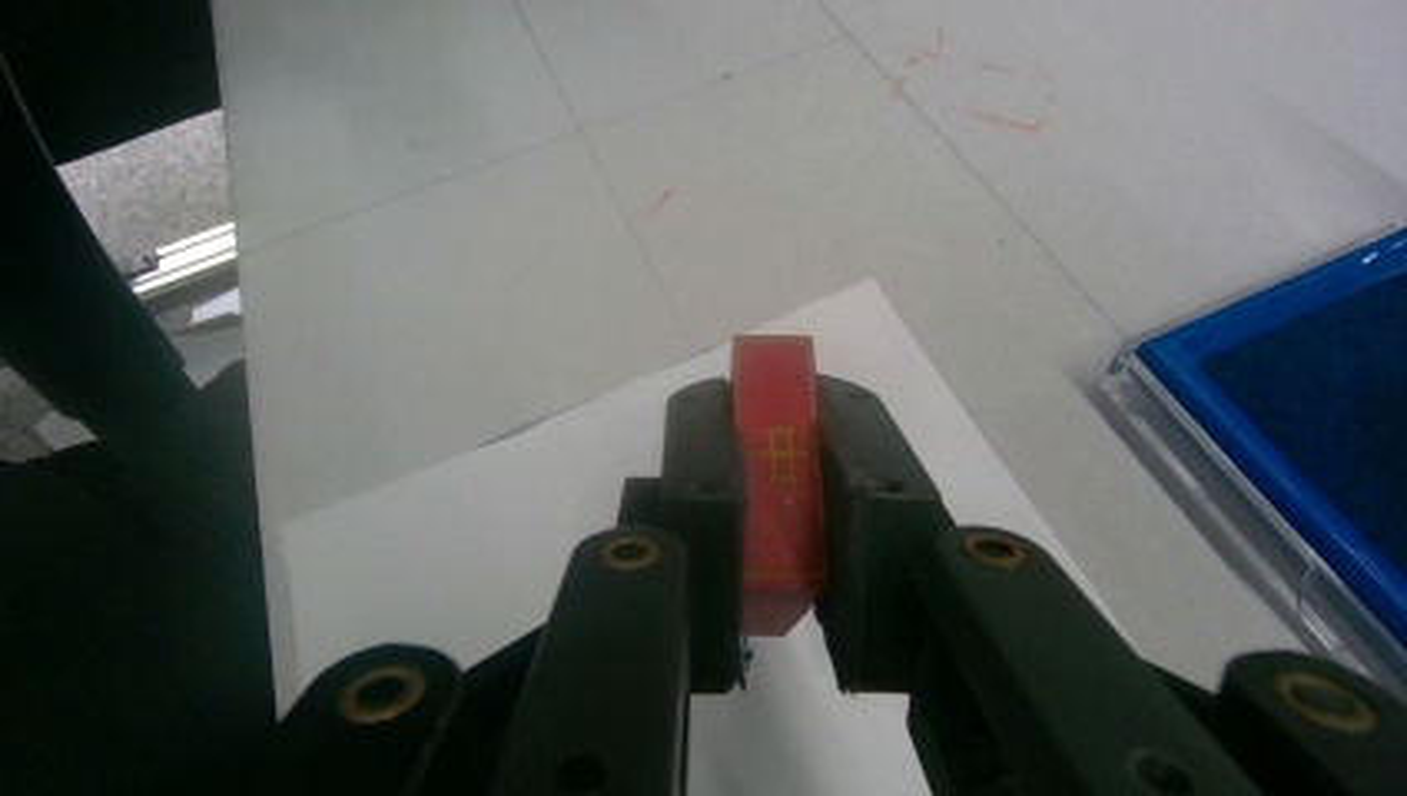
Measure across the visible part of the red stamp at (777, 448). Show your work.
Actual span ≈ 4.0 cm
Edge pixels: (772, 338), (787, 632)
Apparent span = √((787 - 772)² + (632 - 338)²) = 294 px
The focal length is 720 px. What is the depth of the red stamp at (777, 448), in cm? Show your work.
Depth = focal length · actual span / apparent span = 720 · 4.0 / 294 = 9.8 cm
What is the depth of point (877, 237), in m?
0.188
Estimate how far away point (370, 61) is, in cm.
24.7
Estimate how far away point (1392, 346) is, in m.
0.142
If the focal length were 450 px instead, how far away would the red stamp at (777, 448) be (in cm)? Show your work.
Depth = focal length · actual span / apparent span = 450 · 4.0 / 294 = 6.1 cm
